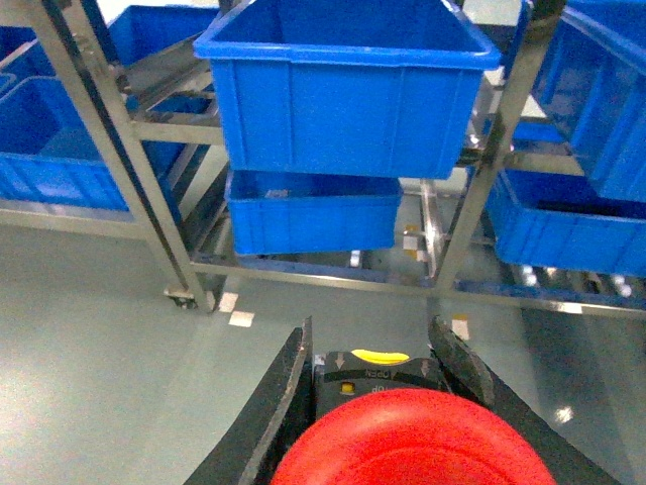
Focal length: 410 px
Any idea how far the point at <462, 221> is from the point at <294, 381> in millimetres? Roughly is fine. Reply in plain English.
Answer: That's roughly 786 mm.
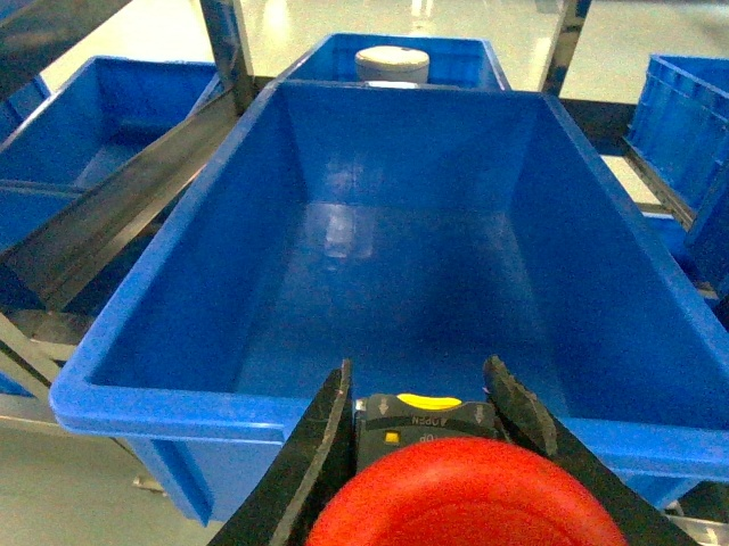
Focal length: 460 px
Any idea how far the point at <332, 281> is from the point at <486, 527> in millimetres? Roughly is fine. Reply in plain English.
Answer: That's roughly 496 mm.
